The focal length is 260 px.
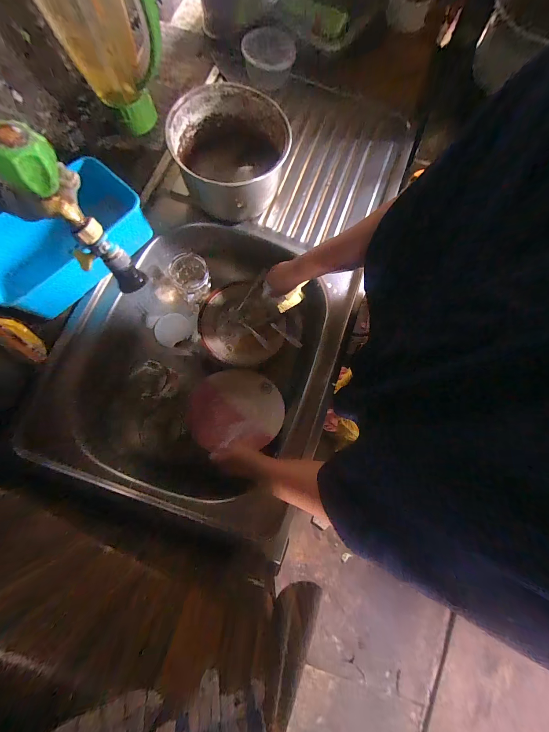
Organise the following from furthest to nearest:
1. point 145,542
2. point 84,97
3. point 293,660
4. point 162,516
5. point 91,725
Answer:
point 84,97
point 162,516
point 145,542
point 293,660
point 91,725

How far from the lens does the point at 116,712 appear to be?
16.6 centimetres

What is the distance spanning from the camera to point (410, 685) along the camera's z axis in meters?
0.979

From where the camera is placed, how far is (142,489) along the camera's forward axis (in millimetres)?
440

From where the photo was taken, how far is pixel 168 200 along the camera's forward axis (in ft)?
1.765

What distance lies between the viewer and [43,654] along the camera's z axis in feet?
0.609

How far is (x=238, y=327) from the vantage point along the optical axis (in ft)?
2.032

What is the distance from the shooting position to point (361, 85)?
60.6 cm

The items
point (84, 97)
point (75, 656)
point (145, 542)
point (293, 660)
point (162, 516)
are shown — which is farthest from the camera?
point (84, 97)

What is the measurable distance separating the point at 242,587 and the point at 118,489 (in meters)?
0.246

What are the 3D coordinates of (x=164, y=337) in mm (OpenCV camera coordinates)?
(-215, -56, 510)

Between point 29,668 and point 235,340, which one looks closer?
point 29,668

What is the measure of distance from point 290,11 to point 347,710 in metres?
2.141

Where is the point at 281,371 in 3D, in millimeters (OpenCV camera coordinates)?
(17, 12, 622)

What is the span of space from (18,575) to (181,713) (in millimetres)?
184

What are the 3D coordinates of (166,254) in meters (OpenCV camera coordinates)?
(-0.235, -0.243, 0.571)

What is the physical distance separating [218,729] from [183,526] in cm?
30.1

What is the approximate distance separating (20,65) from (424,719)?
206.5 centimetres

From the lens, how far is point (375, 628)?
100.0 centimetres

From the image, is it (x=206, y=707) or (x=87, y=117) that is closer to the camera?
(x=206, y=707)

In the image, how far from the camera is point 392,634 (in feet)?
3.297

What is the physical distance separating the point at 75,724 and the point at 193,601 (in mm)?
198

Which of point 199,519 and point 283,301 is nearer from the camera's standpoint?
point 199,519
